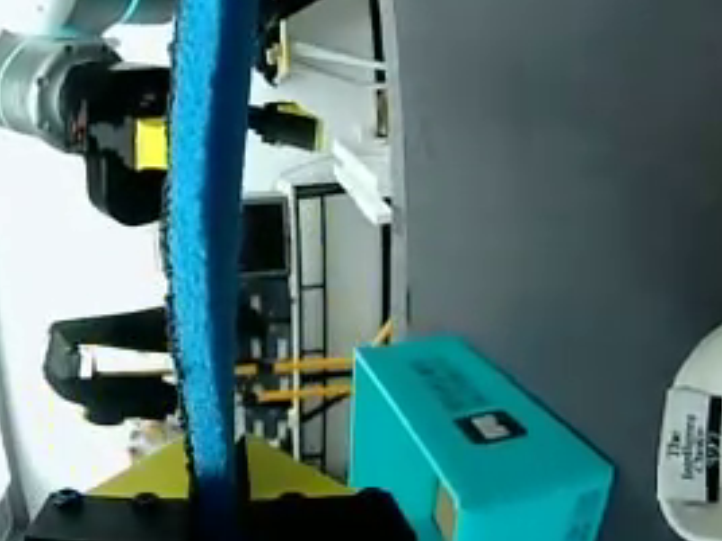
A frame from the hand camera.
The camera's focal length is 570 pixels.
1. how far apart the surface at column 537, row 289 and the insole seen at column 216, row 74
~0.53 meters
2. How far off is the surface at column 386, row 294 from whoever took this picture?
~3.25 meters
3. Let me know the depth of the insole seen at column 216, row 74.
~0.06 meters
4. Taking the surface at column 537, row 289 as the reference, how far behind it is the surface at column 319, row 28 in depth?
~2.20 meters
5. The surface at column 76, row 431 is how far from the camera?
~3.13 meters
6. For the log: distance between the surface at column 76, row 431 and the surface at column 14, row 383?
~0.50 meters
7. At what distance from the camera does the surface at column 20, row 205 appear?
~2.78 meters
